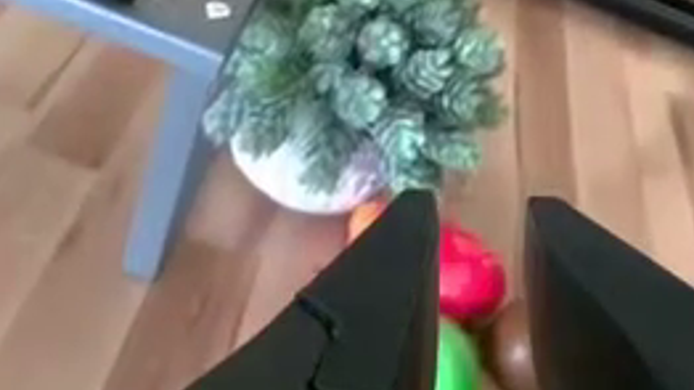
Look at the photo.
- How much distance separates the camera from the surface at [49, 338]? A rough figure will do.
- 36 cm
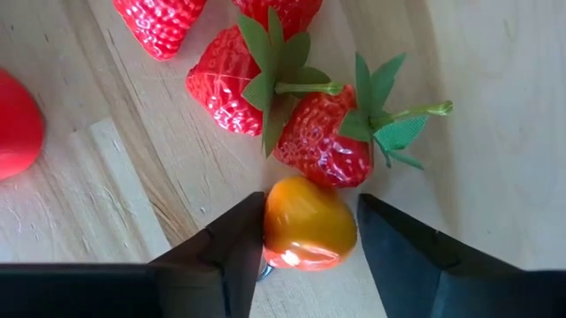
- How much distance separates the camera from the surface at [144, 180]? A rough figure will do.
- 11 cm
